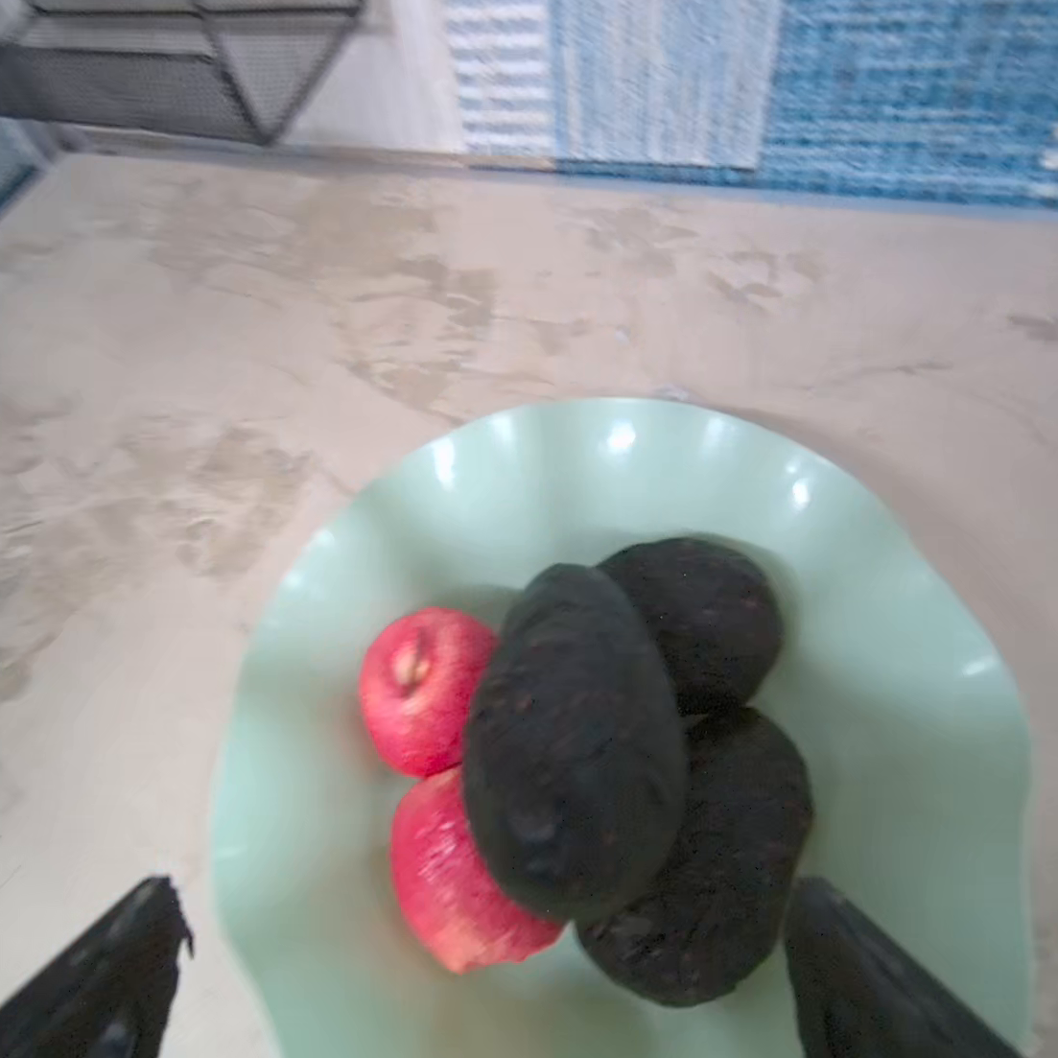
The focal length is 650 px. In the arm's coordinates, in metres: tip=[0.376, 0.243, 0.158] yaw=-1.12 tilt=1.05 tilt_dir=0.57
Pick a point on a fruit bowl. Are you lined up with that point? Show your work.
Fruit bowl: pixel (528, 1047)
Spot straight below the gripper: (561, 960)
Error right in the picture ≈ -0.008 m
Error up in the picture ≈ -0.019 m
Picture right, in the arm's axes = (cos(yaw), sin(yaw)) = (cos(-1.12), sin(-1.12)) = (0.436, -0.900)
Picture up, in the arm's axes = (-sin(yaw), cos(yaw)) = (0.900, 0.436)
Move = error right × picture right + error up × picture up = -0.008 × (0.436, -0.900) + (-0.019) × (0.900, 0.436) = (-0.021, -0.001) m
New position = tip + move = (0.376, 0.243) + (-0.021, -0.001) = (0.355, 0.242) m
Distance to move = √((-0.021)² + (-0.001)²) = 0.021 m
Lined up (within 0.02 m)? 0.021 ≥ 0.02, so no
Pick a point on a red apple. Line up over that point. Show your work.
Red apple: pixel (470, 924)
Spot straight below the gripper: (561, 960)
Error right in the picture ≈ -0.022 m
Error up in the picture ≈ 0.008 m
Picture right, in the arm's axes = (cos(yaw), sin(yaw)) = (cos(-1.12), sin(-1.12)) = (0.436, -0.900)
Picture up, in the arm's axes = (-sin(yaw), cos(yaw)) = (0.900, 0.436)
Move = error right × picture right + error up × picture up = -0.022 × (0.436, -0.900) + 0.008 × (0.900, 0.436) = (-0.002, 0.023) m
New position = tip + move = (0.376, 0.243) + (-0.002, 0.023) = (0.374, 0.266) m
Distance to move = √((-0.002)² + 0.023²) = 0.023 m
Lined up before moving (within 0.02 m)? 0.023 ≥ 0.02, so no
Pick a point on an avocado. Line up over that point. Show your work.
Avocado: pixel (573, 740)
Spot straight below the gripper: (561, 960)
Error right in the picture ≈ 0.013 m
Error up in the picture ≈ 0.039 m
Picture right, in the arm's axes = (cos(yaw), sin(yaw)) = (cos(-1.12), sin(-1.12)) = (0.436, -0.900)
Picture up, in the arm's axes = (-sin(yaw), cos(yaw)) = (0.900, 0.436)
Move = error right × picture right + error up × picture up = 0.013 × (0.436, -0.900) + 0.039 × (0.900, 0.436) = (0.041, 0.005) m
New position = tip + move = (0.376, 0.243) + (0.041, 0.005) = (0.417, 0.248) m
Distance to move = √(0.041² + 0.005²) = 0.041 m
Lined up before moving (within 0.02 m)? 0.041 ≥ 0.02, so no
